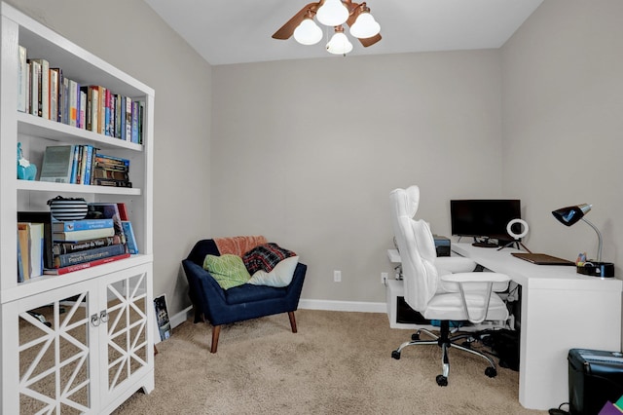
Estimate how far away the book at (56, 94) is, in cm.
131.9
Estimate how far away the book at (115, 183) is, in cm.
167.7
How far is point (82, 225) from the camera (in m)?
1.409
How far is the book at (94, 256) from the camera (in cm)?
143.9
